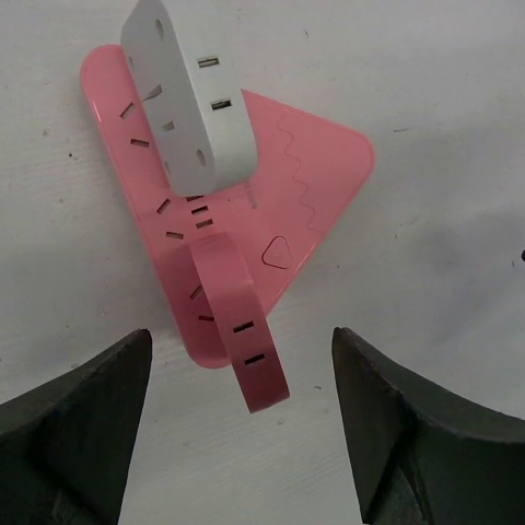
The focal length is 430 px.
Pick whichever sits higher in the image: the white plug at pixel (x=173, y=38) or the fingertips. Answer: The white plug at pixel (x=173, y=38).
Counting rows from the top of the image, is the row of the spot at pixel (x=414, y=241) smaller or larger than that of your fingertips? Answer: Smaller.
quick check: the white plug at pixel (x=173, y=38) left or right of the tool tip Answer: Left.
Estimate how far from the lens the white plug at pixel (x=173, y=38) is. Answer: About 4.9 inches.
